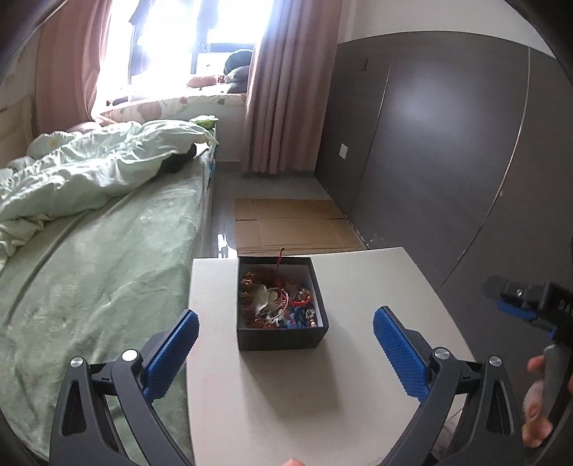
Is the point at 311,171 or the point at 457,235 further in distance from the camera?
the point at 311,171

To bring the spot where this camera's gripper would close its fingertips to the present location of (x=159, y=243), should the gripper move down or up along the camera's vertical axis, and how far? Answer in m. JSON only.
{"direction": "up", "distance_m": 0.040}

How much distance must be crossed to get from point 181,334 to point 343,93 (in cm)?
162.3

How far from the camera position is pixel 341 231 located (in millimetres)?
1284

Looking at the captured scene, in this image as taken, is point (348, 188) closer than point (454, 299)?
No

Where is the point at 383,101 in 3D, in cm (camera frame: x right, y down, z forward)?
(50.1, -74.2, 87.6)

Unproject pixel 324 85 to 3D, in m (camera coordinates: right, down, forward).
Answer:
(0.282, -1.191, 1.311)

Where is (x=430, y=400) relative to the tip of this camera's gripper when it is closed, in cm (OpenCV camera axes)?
(4.3, 1.1, -8.8)

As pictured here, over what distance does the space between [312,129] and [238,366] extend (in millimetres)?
1678

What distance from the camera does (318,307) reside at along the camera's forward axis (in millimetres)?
276

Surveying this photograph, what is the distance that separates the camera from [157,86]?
1520mm

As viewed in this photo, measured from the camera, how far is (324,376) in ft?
0.800

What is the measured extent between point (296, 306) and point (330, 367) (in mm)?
96

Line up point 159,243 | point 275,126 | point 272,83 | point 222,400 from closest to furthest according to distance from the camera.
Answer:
point 222,400, point 159,243, point 272,83, point 275,126

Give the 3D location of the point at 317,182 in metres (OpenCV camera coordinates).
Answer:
(0.262, -0.529, 1.777)

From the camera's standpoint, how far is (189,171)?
0.663 metres

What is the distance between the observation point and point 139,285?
0.982 ft

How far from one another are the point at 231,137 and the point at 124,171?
1205 mm

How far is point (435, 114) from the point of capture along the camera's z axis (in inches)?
23.70

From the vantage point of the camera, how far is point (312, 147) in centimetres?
162.7

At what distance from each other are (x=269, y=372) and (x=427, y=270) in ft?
2.588

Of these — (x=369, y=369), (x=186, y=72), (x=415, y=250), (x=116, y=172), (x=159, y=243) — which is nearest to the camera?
(x=369, y=369)

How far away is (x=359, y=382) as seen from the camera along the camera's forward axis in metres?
0.238

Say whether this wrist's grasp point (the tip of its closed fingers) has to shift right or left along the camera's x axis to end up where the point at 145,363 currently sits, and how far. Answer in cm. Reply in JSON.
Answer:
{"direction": "left", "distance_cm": 5.1}

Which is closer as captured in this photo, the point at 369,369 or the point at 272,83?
the point at 369,369

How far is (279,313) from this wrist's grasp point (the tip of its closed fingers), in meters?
0.151

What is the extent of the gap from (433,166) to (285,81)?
1.129 meters
